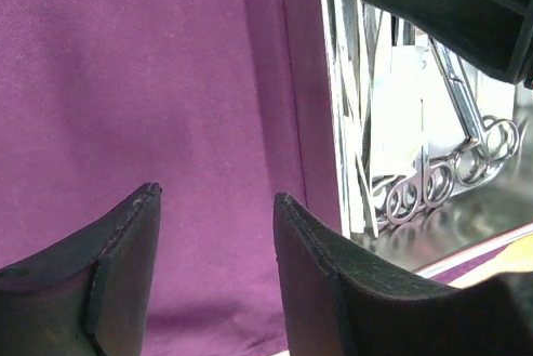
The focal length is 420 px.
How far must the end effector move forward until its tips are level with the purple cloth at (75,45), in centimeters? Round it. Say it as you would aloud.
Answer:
Six centimetres
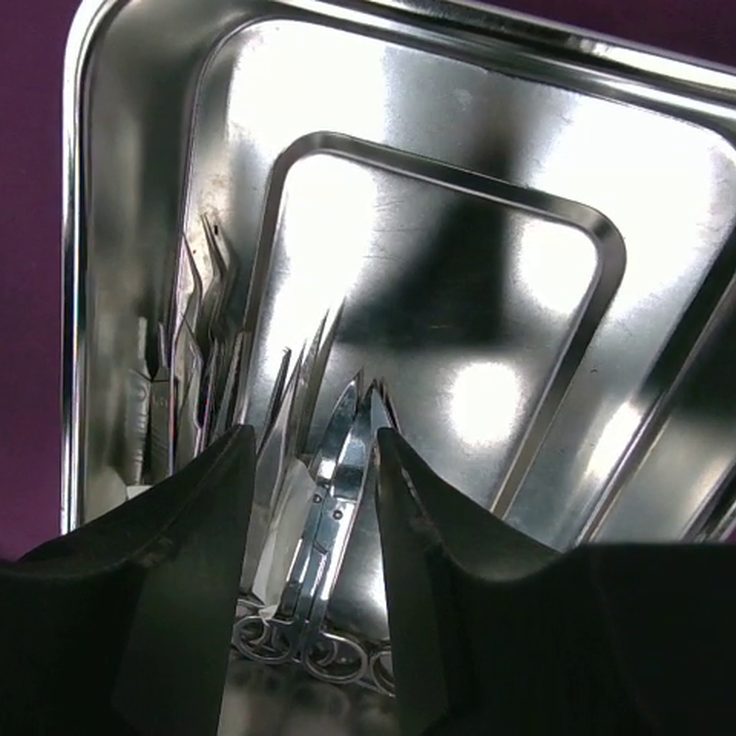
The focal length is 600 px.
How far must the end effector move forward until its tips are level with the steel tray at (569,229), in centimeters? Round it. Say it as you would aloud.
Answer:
Four centimetres
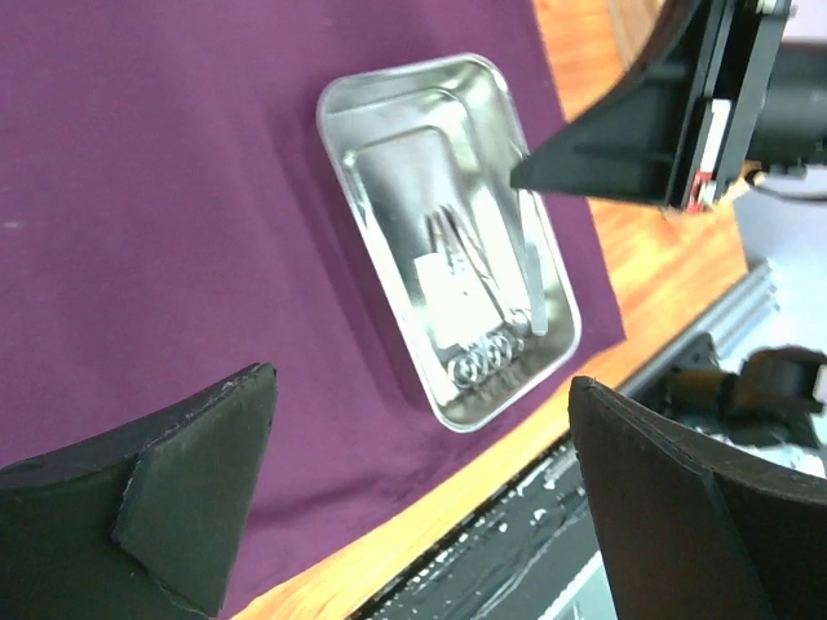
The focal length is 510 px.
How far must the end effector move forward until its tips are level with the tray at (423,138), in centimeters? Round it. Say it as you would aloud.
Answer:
Twenty-six centimetres
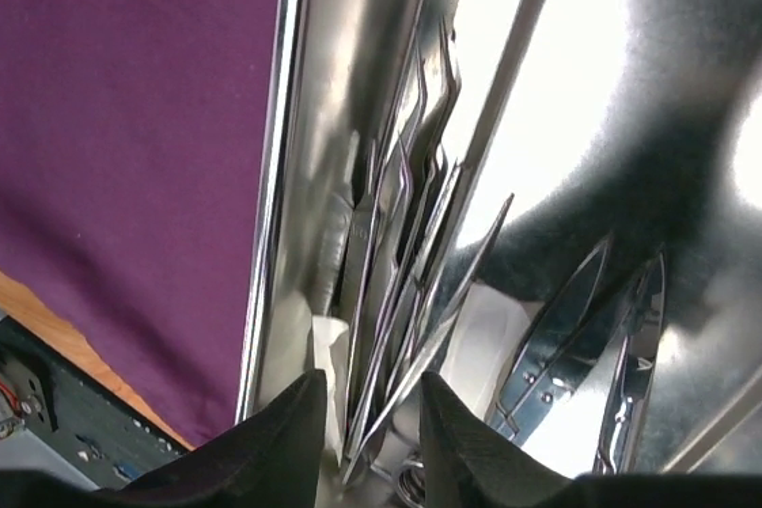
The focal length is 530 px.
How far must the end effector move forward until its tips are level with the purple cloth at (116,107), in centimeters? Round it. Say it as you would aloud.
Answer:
Eleven centimetres
